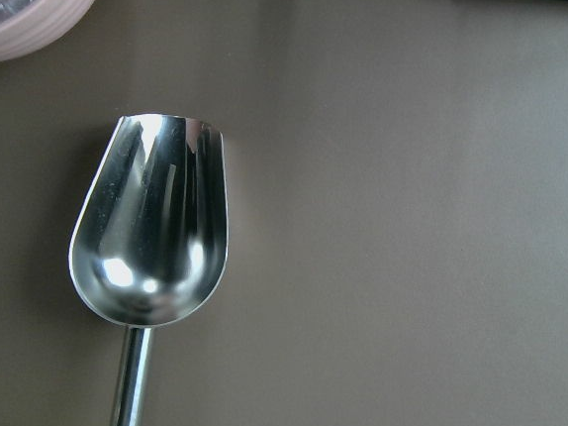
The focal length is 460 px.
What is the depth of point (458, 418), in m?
0.351
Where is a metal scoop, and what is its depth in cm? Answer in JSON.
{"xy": [148, 247], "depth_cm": 30.8}
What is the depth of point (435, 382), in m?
0.349
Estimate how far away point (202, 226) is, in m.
0.309
